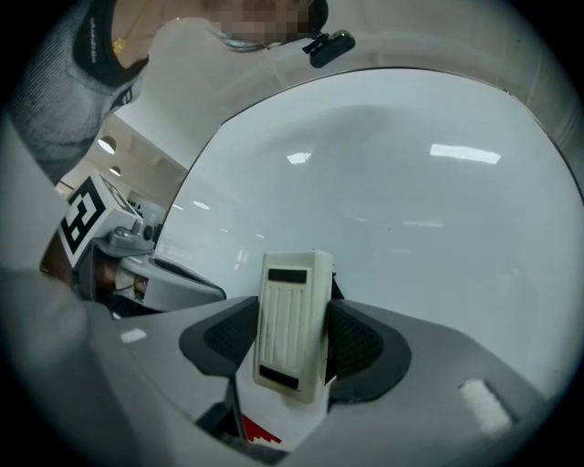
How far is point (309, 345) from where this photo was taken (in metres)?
0.07

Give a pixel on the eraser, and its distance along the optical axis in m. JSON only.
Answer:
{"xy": [292, 319], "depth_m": 0.084}

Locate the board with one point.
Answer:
[401,201]

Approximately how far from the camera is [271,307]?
9.2cm

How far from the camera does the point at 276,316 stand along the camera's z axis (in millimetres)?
90

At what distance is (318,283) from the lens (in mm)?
87

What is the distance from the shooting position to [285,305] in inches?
3.51

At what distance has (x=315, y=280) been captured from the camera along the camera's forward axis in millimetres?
87
